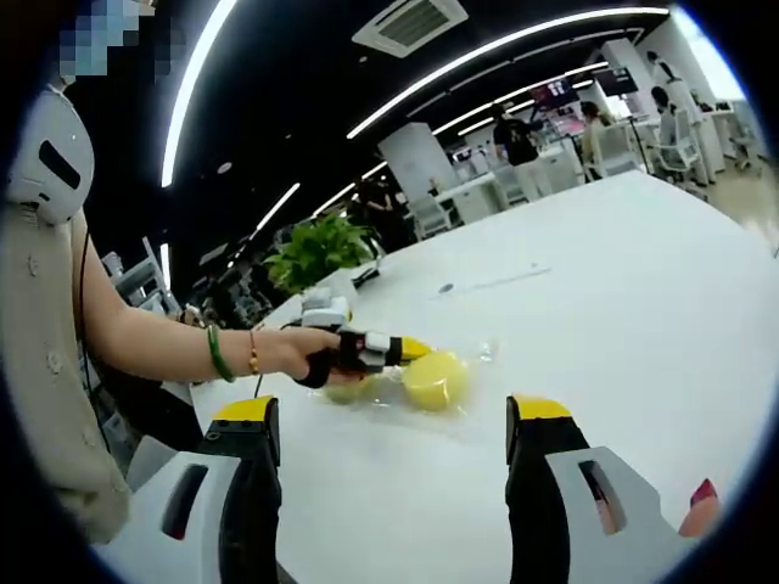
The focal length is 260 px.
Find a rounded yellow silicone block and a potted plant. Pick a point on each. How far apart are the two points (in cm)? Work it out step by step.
Rounded yellow silicone block: at (436, 377), depth: about 27.6 cm
Potted plant: at (323, 246), depth: about 81.8 cm
Offset in the image plane: about 36.2 cm
Depth offset = 81.8 - 27.6 = 54.2 cm
Distance = sqrt(offset in the image plane^2 + depth offset^2) = sqrt(36.2^2 + 54.2^2) = 65.2 cm
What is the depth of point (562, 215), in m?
0.586
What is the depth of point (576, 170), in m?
2.303
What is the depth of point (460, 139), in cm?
532.9
